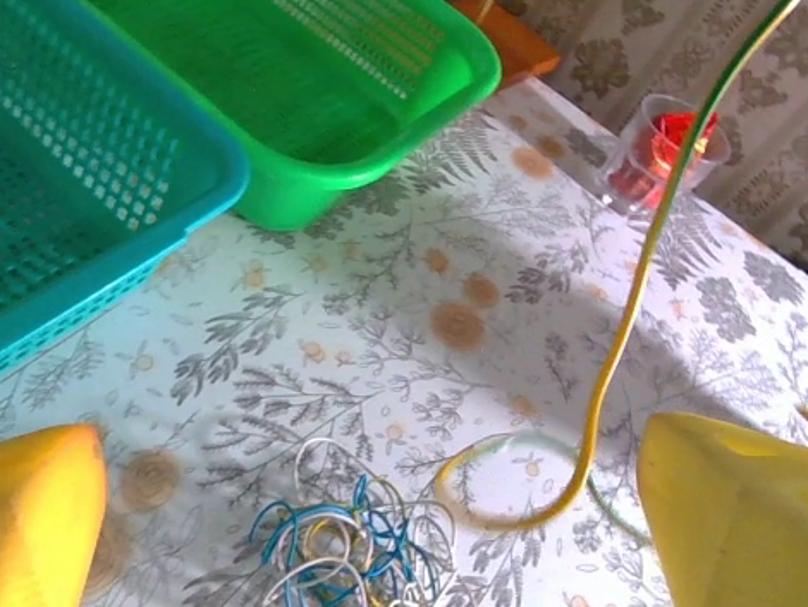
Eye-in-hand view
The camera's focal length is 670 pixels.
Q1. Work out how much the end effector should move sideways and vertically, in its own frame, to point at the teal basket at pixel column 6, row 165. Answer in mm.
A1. Left by 226 millimetres; down by 88 millimetres

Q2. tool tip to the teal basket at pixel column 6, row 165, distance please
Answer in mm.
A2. Roughly 403 millimetres

